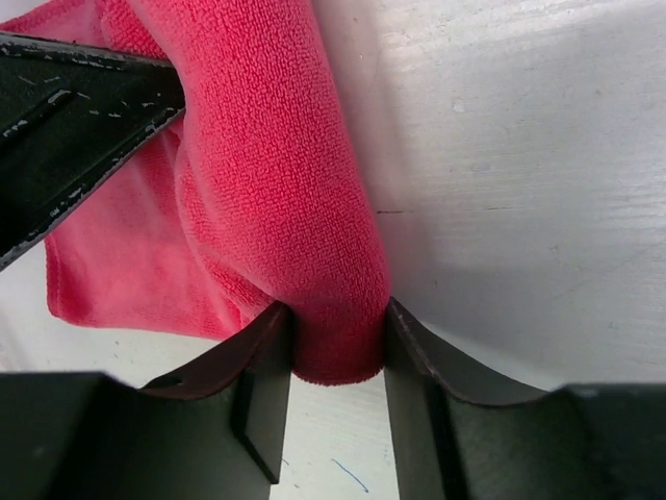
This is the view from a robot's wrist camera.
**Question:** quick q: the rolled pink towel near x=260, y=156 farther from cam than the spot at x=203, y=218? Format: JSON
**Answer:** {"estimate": false}

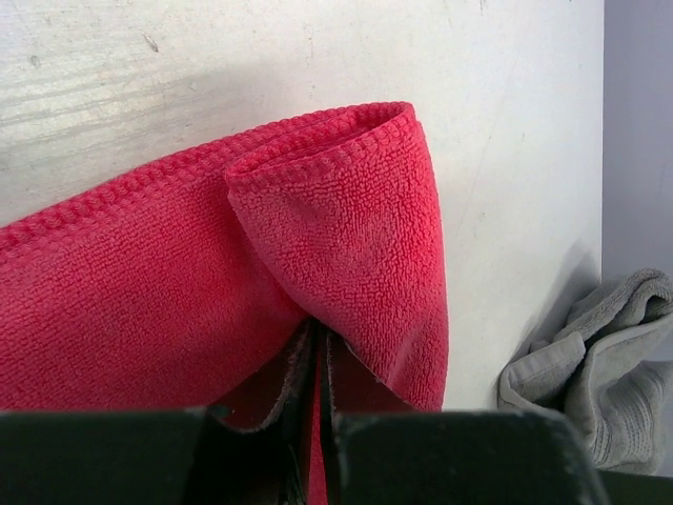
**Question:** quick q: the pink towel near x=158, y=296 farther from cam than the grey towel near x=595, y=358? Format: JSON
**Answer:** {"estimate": false}

